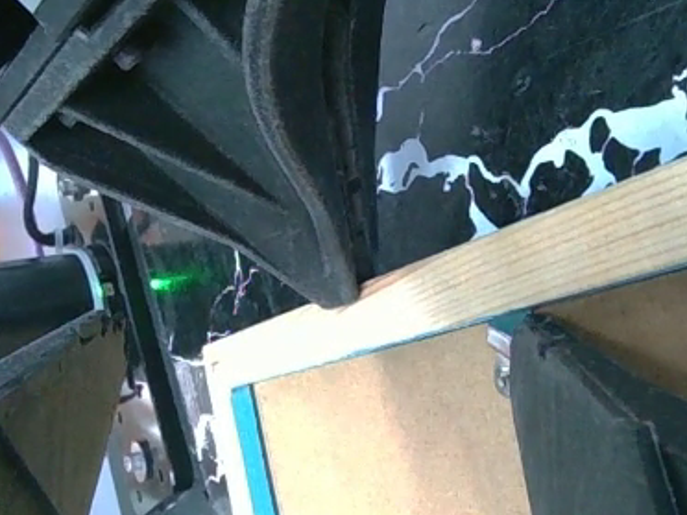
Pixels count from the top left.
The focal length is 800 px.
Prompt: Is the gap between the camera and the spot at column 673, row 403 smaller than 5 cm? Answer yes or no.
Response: No

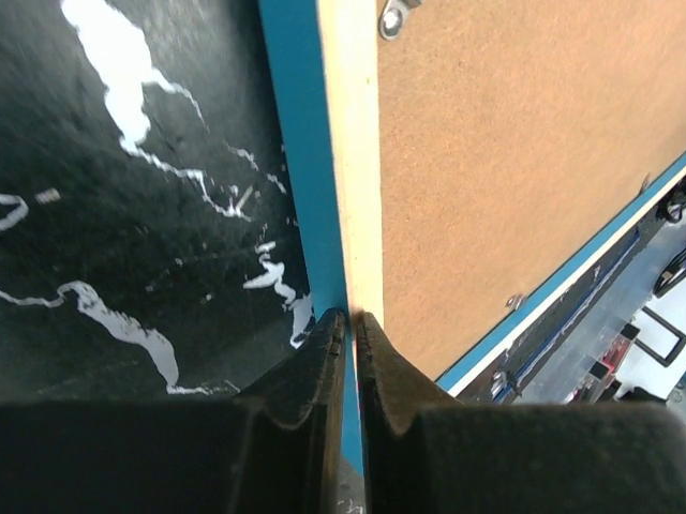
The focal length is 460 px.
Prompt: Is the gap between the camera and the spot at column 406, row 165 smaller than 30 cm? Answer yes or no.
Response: Yes

